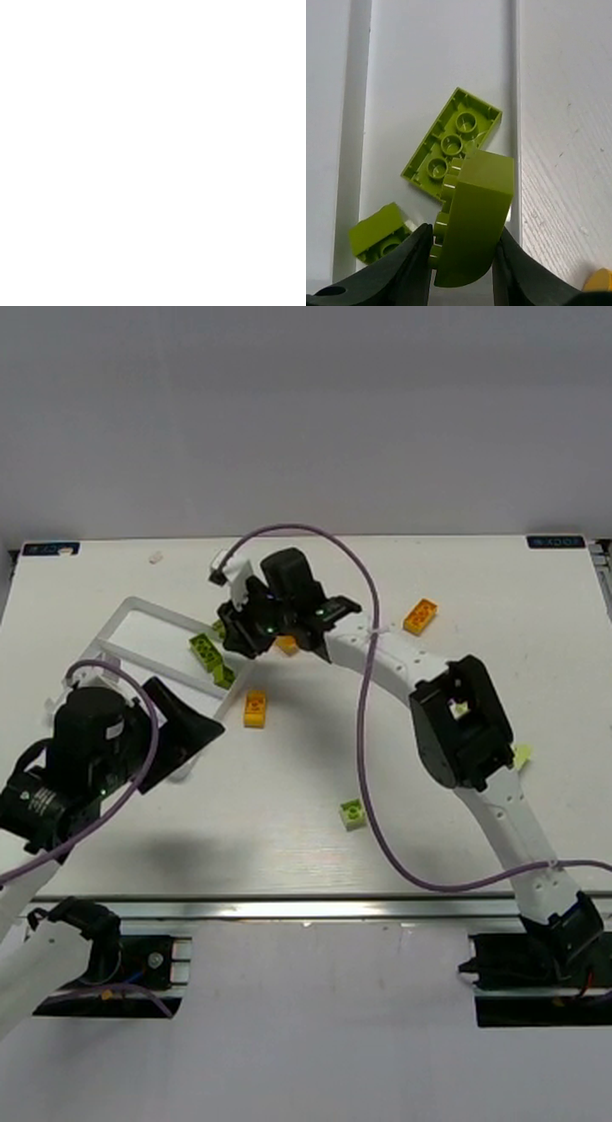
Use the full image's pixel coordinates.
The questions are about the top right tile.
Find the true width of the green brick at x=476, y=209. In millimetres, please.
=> 24
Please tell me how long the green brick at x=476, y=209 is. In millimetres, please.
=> 58
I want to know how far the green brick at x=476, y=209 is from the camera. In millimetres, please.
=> 111
